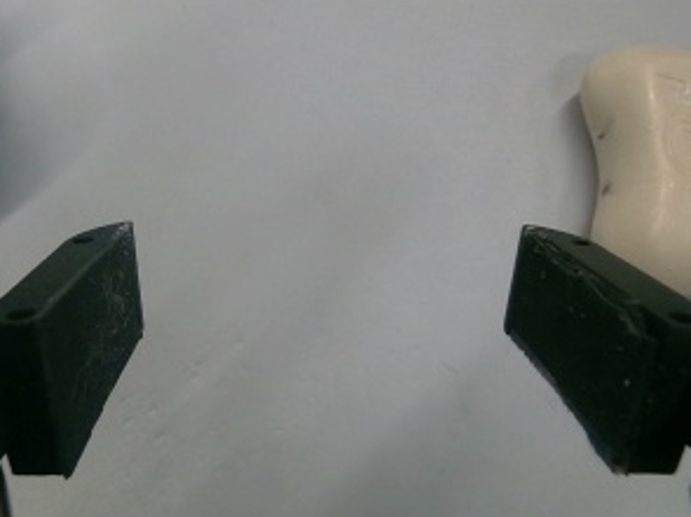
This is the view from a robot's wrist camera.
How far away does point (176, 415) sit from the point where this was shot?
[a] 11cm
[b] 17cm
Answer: [b]
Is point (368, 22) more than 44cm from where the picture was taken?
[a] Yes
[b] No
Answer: [b]
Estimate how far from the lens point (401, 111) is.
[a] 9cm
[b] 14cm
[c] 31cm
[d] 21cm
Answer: [d]
